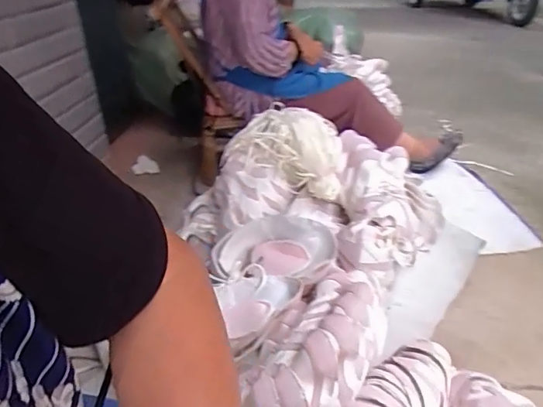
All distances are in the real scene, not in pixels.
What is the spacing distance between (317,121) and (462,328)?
0.637 m

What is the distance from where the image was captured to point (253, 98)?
1509 mm

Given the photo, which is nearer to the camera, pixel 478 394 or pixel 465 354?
pixel 478 394

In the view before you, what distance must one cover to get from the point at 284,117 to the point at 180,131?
860 millimetres

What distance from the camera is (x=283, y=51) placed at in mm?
1378

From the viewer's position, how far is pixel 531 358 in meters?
0.982

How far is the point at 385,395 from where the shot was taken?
735mm

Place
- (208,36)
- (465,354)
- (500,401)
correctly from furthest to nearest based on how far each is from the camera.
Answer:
(208,36) → (465,354) → (500,401)

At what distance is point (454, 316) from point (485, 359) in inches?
4.98

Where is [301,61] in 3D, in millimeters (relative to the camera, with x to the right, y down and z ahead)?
(98, -457, 1494)

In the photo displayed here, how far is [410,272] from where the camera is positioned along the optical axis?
1194 millimetres

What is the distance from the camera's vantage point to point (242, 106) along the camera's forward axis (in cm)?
148.5

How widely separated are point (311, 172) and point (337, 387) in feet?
2.133

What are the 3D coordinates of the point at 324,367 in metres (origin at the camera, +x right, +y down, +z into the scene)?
(0.071, 0.217, 0.614)

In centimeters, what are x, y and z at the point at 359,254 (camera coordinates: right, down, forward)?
(19.8, 11.3, 103.6)

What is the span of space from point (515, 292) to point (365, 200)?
1.475 feet

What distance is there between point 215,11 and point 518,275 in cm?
111.8

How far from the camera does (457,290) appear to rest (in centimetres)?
116.1

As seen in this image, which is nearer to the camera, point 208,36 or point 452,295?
point 452,295

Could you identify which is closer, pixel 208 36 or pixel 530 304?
pixel 530 304

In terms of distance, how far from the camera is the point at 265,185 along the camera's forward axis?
3.938 feet

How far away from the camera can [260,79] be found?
1.550 m

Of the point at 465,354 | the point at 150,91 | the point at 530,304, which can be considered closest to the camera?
the point at 465,354
